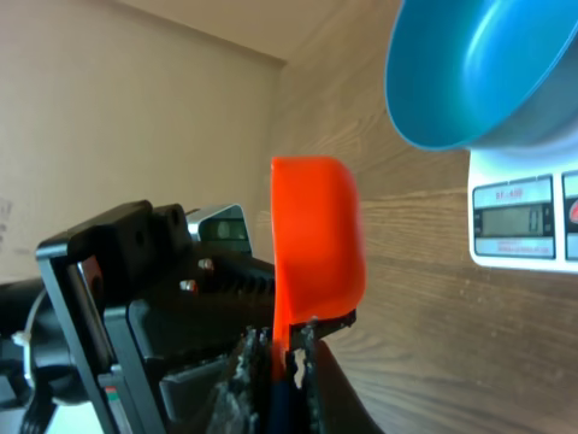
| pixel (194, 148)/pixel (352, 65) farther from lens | Pixel (194, 148). |
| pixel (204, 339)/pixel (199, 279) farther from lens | Pixel (199, 279). |
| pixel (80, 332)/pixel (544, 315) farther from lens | Pixel (544, 315). |
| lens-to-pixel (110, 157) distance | 35 in. |
